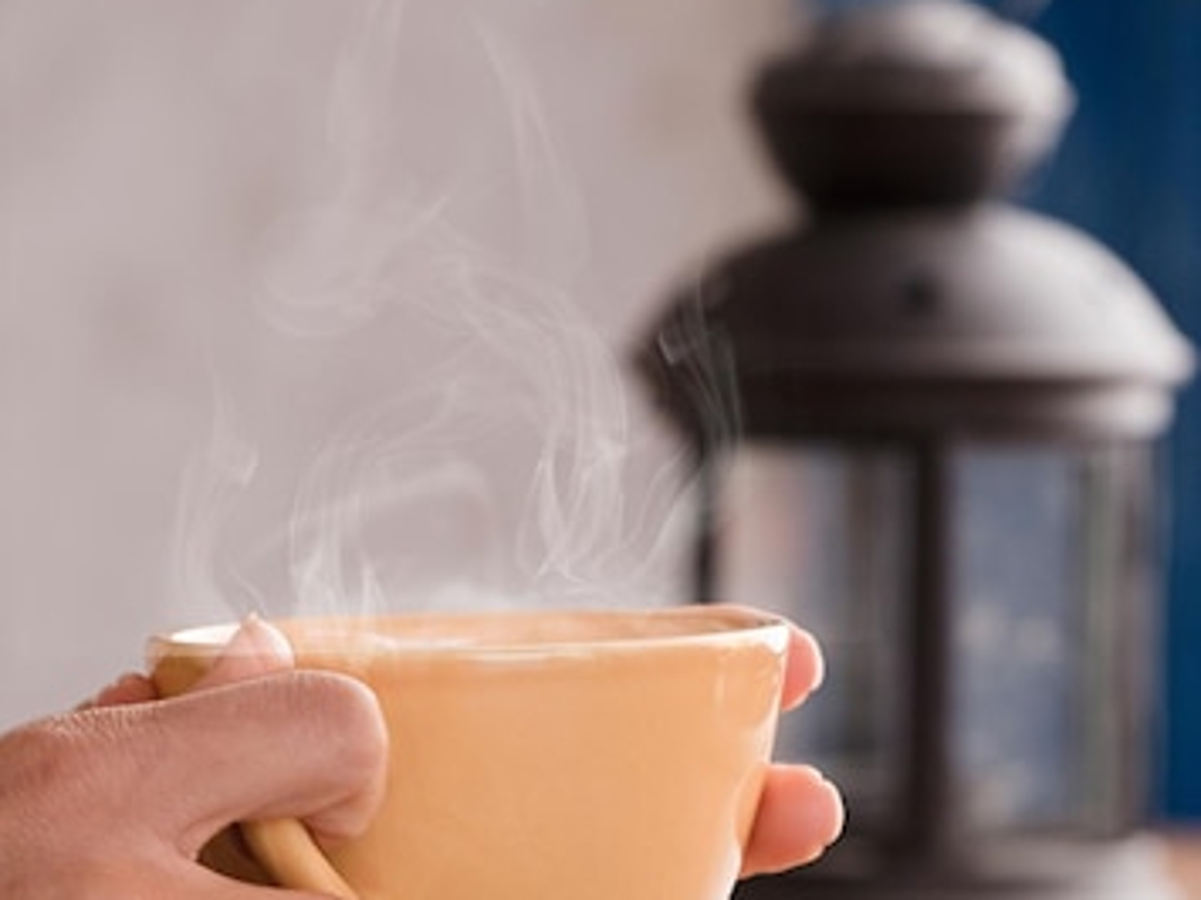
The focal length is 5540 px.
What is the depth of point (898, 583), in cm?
169.8
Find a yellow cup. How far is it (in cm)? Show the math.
Pixel: (529, 810)
Edges: (231, 871), (773, 722)
Span in the image = √((773 − 231)² + (871 − 722)²) = 562 px
True span ≈ 9.1 cm
Depth = focal length × true span / span in the image = 5540 × 9.1 / 562 = 89.7 cm
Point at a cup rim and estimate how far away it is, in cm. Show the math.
Pixel: (499, 631)
Edges: (147, 644), (789, 624)
Span in the image = √((789 − 147)² + (644 − 624)²) = 642 px
True span ≈ 11.2 cm
Depth = focal length × true span / span in the image = 5540 × 11.2 / 642 = 96.6 cm
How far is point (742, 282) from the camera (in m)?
1.702
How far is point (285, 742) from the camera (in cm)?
87.6
